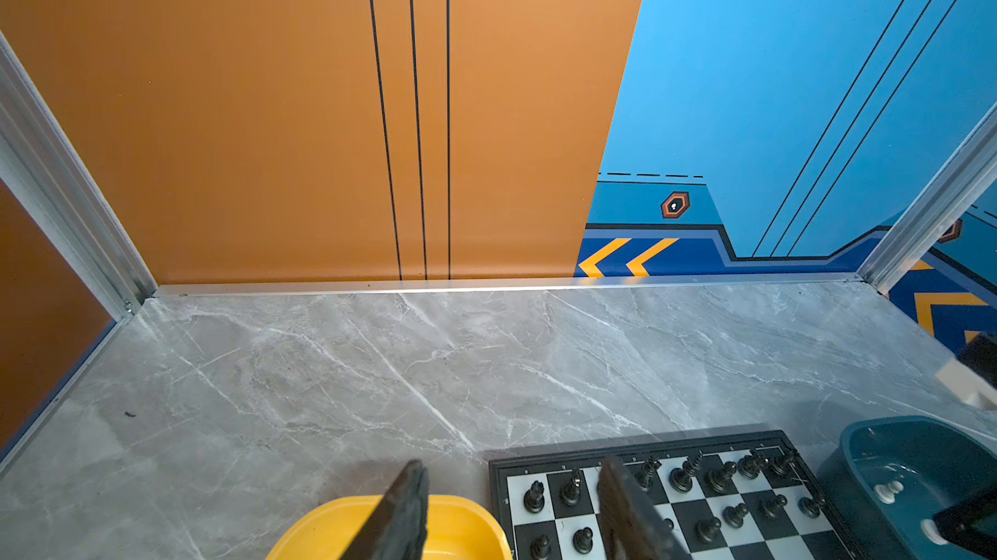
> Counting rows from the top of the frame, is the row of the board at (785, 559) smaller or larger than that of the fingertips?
Larger.
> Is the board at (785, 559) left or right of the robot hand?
Right.
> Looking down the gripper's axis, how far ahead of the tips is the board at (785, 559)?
4.3 in.
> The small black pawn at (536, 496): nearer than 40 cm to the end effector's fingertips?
Yes.
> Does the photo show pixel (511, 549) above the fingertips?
No.
